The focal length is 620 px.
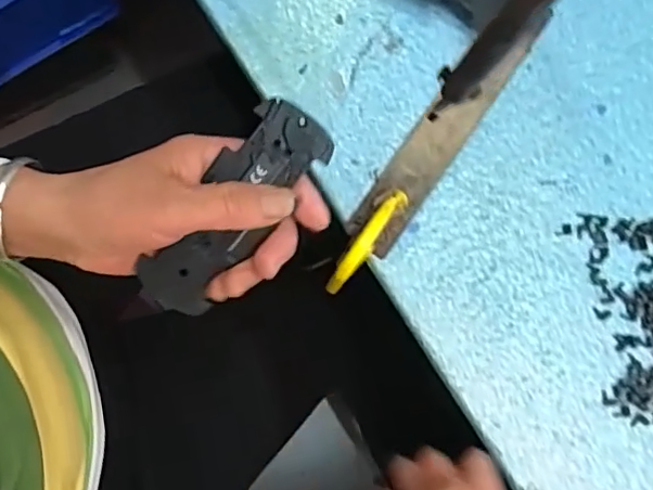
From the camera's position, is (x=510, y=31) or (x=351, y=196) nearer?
(x=510, y=31)

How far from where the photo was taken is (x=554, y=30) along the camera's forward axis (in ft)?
1.301

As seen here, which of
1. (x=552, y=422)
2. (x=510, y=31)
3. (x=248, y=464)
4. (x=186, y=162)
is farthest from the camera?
(x=248, y=464)

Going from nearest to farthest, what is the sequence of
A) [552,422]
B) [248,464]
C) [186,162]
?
[186,162] < [552,422] < [248,464]

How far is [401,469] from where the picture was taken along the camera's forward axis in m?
0.320

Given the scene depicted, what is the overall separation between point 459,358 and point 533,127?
14.5cm

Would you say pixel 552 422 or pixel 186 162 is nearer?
pixel 186 162

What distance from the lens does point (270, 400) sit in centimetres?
53.0

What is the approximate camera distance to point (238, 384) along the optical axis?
515 millimetres

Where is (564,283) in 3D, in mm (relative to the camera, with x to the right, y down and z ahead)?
(131, 21, 372)

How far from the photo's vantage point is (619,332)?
0.370m

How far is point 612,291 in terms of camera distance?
1.224ft

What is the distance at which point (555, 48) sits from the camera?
0.395 meters

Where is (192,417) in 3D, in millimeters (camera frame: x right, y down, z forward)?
(-108, 138, 490)

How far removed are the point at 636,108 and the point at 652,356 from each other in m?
0.145

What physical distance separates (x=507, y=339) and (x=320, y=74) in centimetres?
18.8

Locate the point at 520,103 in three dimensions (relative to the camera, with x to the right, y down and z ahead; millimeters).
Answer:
(114, -86, 387)

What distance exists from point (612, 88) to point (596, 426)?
7.77 inches

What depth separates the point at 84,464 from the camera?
1.285ft

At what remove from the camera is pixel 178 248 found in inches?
12.83

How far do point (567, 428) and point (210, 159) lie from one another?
0.239 m

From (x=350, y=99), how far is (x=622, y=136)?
0.160 meters

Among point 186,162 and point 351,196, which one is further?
point 351,196
